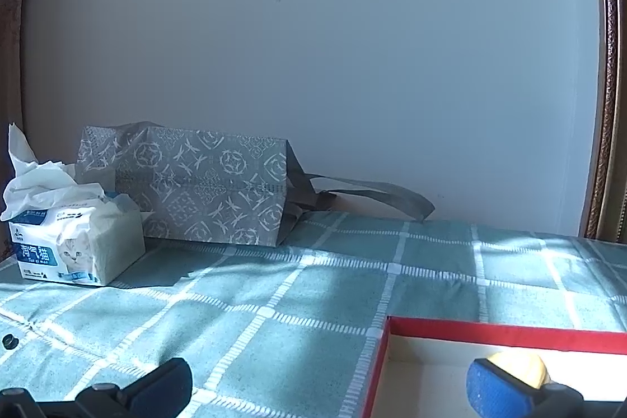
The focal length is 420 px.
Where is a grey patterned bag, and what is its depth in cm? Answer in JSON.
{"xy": [207, 186], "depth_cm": 45.8}
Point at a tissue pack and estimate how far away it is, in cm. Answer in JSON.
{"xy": [86, 241], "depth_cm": 34.9}
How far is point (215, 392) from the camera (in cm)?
25.2
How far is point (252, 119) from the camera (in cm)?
71.8
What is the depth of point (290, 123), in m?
0.704
